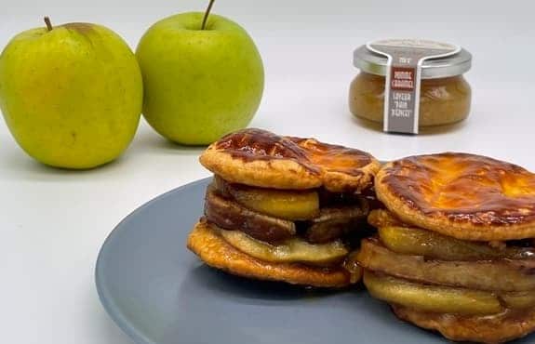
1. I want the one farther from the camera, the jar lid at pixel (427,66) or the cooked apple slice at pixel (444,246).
The jar lid is the farther one.
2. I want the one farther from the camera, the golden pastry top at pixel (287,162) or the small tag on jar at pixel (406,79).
The small tag on jar is the farther one.
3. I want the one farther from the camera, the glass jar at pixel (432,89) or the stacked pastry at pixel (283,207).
The glass jar is the farther one.
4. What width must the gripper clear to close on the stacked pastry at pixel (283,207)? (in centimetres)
That'd be about 6.9 cm.
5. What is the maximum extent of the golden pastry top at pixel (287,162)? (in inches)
I'd guess 2.9 in.
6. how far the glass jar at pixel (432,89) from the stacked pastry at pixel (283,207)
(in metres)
Estimated: 0.268 m.
